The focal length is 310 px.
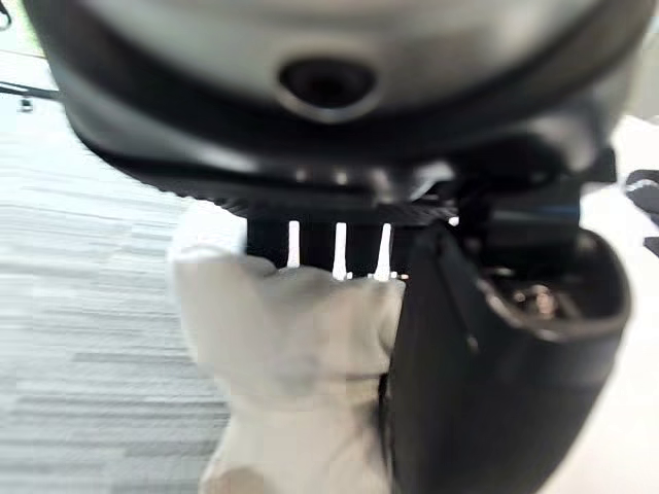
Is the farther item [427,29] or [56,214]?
[56,214]

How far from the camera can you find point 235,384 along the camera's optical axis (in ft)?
0.353

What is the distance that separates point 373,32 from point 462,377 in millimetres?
54

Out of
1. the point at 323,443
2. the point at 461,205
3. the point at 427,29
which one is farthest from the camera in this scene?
the point at 323,443

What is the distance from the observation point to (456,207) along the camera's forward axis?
0.213 feet

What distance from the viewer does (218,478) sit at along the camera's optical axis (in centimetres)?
10.8

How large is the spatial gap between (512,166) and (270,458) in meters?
0.110

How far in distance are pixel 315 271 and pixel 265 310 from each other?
2.5cm

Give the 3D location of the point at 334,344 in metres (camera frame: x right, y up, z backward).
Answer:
(-0.003, -0.028, -0.108)

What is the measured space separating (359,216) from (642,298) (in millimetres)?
260

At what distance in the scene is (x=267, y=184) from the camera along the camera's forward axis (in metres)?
0.063

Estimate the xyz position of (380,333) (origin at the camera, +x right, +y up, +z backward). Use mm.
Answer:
(13, -25, -110)

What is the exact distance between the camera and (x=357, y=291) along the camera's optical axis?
0.378 feet

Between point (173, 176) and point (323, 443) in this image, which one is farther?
point (323, 443)

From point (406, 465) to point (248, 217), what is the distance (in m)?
0.073

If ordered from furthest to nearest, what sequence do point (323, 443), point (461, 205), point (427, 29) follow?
1. point (323, 443)
2. point (461, 205)
3. point (427, 29)

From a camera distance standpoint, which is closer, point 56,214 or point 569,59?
point 569,59

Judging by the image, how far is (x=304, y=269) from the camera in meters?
0.123

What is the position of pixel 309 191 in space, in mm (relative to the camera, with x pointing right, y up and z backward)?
(-7, 15, -65)

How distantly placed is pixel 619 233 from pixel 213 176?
363 millimetres

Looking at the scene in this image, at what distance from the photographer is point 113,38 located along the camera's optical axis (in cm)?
4.2

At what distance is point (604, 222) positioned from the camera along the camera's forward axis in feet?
0.973

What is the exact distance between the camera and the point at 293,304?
0.372 ft
